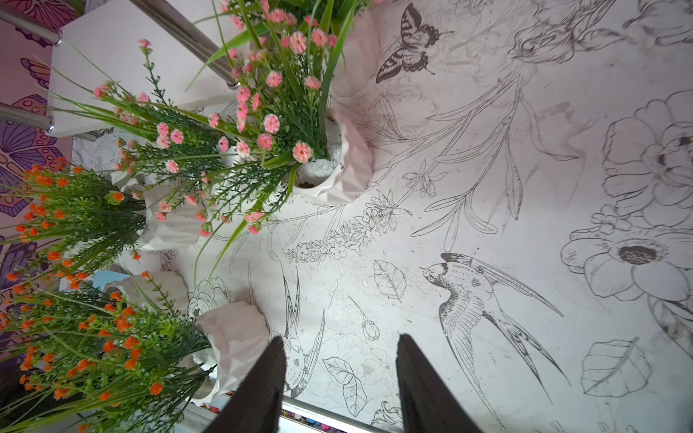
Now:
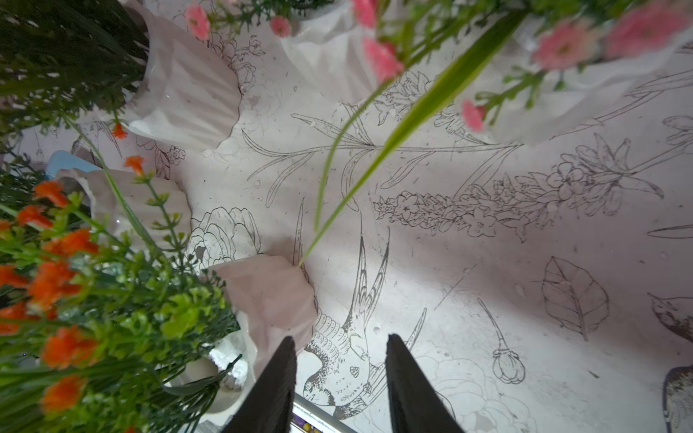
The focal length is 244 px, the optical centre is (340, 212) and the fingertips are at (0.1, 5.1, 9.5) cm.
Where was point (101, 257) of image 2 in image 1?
[137, 316]
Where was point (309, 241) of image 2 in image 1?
[257, 286]
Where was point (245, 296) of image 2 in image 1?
[212, 327]
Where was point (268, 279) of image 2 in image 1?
[228, 314]
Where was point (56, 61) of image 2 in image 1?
[105, 235]
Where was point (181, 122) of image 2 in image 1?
[170, 237]
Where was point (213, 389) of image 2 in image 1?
[199, 380]
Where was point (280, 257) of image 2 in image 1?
[242, 302]
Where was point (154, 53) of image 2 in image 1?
[149, 208]
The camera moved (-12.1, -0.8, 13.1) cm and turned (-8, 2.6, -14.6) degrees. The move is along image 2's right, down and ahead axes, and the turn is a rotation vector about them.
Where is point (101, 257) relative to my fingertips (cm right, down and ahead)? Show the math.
In image 1: (137, 316)
Lens distortion: small, but non-square pixels can throw off triangulation
Depth by eye ≈ 8.0 cm
Right of the camera = (x - centre x) × depth / focal length = (101 - 340) × 8.0 / 244 = -7.8 cm
Down from the camera = (y - centre y) × depth / focal length = (257 - 212) × 8.0 / 244 = 1.5 cm
Offset = (right, down, depth) - fingertips = (-7.8, 1.5, 8.0) - (0.1, 5.1, 9.5) = (-7.9, -3.6, -1.5) cm
Between the fingers? no
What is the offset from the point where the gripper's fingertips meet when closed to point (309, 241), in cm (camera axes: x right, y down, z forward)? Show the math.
In image 1: (257, 286)
Lens distortion: small
Corrected for the turn = (257, 286) rotated by (8, -2.6, 14.6) degrees = (235, 227)
Disparity in x = 235 - 309 = -74 px
Pixels from centre = 235 - 340 = -105 px
Depth = (focal length × move right - pixels from centre × move ahead) / disparity = (244 × (-12.1) - (-105) × 13.1) / (-74) = (-2952.4 - (-1375.5)) / (-74) = -1576.9 / (-74) = 21.3 cm
Right of the camera ≈ -2.6 cm
Down from the camera ≈ 2.3 cm
Offset = (right, down, depth) - fingertips = (-2.6, 2.3, 21.3) - (0.1, 5.1, 9.5) = (-2.7, -2.8, 11.8) cm
Between the fingers? no
